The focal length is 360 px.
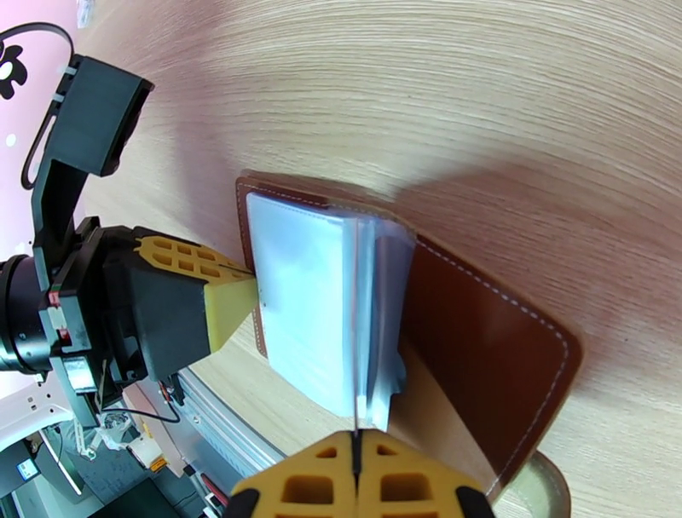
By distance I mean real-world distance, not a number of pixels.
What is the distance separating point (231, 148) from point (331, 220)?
0.252ft

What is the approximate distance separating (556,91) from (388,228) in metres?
0.065

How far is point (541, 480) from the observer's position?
72 mm

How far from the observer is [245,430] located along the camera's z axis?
29.8cm

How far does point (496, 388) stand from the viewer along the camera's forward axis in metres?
0.088

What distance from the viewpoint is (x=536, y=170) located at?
83mm

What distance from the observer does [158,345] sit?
0.137 metres

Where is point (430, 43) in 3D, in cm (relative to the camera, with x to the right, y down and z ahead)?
(2.2, -6.4, 8.6)

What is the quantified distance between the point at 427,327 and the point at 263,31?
0.426ft

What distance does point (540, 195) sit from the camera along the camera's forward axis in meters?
0.085

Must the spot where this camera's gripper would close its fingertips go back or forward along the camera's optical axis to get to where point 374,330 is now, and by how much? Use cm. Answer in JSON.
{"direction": "forward", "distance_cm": 3.3}

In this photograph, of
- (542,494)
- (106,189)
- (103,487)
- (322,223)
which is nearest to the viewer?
(542,494)

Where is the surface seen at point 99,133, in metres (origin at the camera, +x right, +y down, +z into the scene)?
(-0.093, -0.049, 0.098)

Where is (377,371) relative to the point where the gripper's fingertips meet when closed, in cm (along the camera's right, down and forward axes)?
(0.7, -1.1, 3.7)

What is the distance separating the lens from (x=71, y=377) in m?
0.097

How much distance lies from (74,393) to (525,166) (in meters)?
0.174

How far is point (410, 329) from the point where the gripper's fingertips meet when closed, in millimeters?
41

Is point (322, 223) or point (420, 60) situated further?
point (322, 223)

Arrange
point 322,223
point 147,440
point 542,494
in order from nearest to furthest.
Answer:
point 542,494, point 322,223, point 147,440

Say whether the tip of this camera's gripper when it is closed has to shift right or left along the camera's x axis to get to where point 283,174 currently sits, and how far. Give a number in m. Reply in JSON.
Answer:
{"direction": "left", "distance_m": 0.030}

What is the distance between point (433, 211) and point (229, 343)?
0.598ft

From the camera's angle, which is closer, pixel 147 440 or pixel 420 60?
pixel 420 60

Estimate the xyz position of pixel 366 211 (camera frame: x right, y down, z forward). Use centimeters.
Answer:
(0.5, -1.9, 12.2)

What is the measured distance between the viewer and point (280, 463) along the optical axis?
2.83 inches

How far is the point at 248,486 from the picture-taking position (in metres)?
0.063

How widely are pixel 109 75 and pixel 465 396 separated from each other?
6.41 inches

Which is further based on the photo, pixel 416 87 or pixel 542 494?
pixel 416 87
